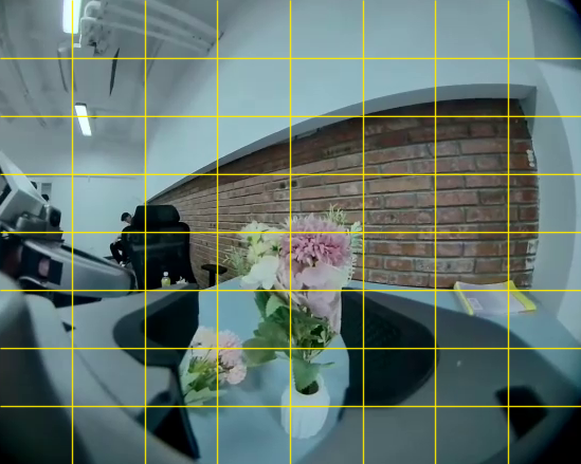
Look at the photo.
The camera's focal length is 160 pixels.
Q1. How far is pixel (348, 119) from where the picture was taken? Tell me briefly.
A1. About 574 mm.

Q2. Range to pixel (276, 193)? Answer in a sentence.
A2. The camera is 845 mm from pixel (276, 193).

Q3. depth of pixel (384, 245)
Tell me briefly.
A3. 591 mm from the camera.

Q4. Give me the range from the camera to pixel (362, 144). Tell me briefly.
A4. Maybe 569 mm.

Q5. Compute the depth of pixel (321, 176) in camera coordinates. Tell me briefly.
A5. 692 mm.

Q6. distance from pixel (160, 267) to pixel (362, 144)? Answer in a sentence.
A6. The distance is about 1437 mm.

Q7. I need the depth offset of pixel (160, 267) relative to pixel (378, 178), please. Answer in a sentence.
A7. It's 389 mm deeper.

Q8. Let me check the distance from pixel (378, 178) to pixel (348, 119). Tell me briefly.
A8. Somewhere around 283 mm.

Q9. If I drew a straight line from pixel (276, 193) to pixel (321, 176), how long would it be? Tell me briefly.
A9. approx 268 mm

